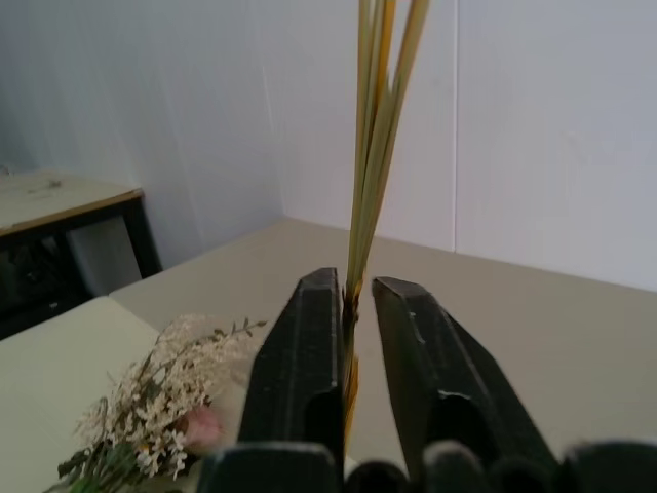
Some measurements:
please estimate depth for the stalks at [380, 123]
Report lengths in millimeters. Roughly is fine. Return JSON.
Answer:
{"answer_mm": 82}
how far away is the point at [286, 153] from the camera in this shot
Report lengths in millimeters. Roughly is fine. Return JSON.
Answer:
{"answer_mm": 822}
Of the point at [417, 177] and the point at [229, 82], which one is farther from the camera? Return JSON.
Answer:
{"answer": "point at [229, 82]"}
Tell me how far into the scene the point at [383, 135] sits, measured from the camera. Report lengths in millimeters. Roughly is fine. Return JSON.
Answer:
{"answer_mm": 83}
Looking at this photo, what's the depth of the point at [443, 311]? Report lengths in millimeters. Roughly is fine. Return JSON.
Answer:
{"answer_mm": 77}
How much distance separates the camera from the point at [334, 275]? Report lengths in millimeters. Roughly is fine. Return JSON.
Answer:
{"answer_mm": 89}
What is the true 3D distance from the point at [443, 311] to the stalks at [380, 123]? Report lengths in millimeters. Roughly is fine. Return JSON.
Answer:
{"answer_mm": 39}
